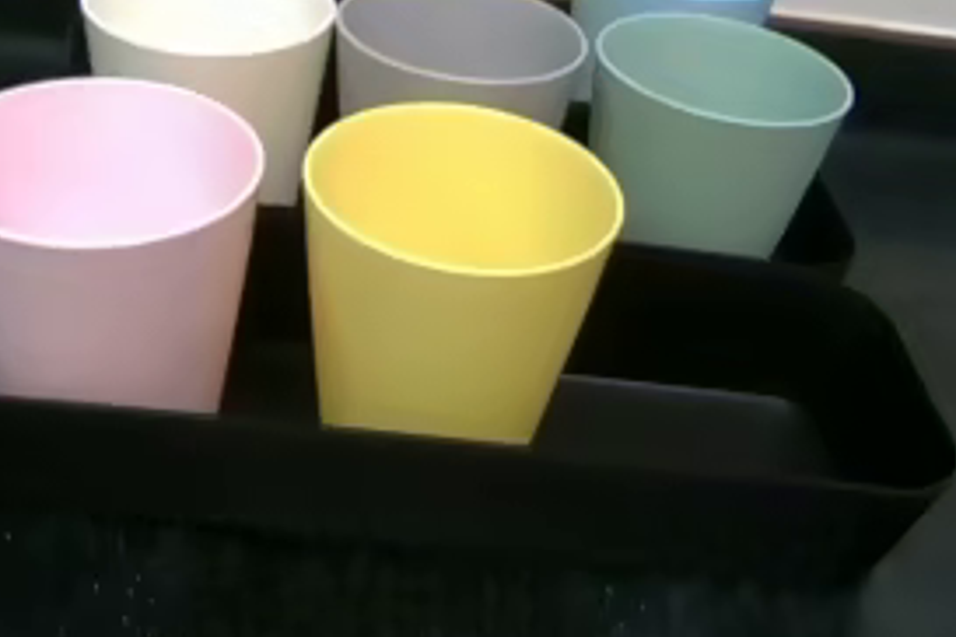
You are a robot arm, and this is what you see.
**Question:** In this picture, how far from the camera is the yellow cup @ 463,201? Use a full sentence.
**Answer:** In camera coordinates, the yellow cup @ 463,201 has a depth of 29.4 cm.

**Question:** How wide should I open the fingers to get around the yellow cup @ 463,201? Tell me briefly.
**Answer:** The width of the yellow cup @ 463,201 is 6.4 cm.

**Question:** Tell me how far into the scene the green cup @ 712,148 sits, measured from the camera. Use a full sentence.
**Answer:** In camera coordinates, the green cup @ 712,148 has a depth of 33.2 cm.

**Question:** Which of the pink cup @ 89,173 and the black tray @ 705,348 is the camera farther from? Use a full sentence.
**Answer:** Between the pink cup @ 89,173 and the black tray @ 705,348, the greater distance from the camera belongs to the black tray.

